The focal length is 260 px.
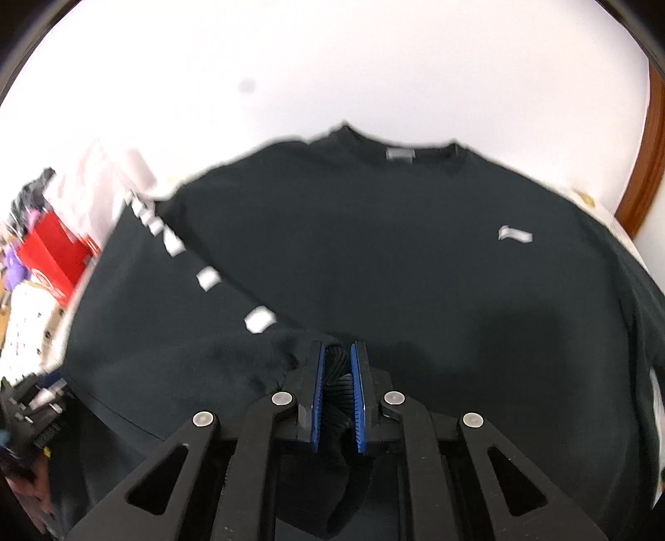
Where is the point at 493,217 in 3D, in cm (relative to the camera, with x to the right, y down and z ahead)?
(17.1, -7.3, 24.4)

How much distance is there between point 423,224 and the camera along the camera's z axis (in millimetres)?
237

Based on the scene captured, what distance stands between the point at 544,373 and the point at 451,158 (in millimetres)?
298

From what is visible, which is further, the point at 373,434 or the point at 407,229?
the point at 407,229

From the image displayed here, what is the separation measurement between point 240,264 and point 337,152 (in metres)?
0.210

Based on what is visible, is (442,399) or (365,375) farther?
(442,399)

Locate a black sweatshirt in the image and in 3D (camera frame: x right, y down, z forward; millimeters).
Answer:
(374,258), at (30, -21, 213)

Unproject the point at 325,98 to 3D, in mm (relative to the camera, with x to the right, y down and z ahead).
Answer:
(-18, -268, 306)

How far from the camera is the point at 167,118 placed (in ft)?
1.088

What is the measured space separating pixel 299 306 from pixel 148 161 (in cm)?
51.0

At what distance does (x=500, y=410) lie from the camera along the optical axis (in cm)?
13.5

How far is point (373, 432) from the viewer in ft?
0.216

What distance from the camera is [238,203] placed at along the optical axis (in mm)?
262

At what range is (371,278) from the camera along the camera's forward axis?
20.1 centimetres

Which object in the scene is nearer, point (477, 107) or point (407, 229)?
point (407, 229)

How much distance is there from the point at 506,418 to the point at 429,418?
0.393ft

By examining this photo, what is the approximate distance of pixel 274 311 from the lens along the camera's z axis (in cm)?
18.8

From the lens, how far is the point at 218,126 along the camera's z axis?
352 mm
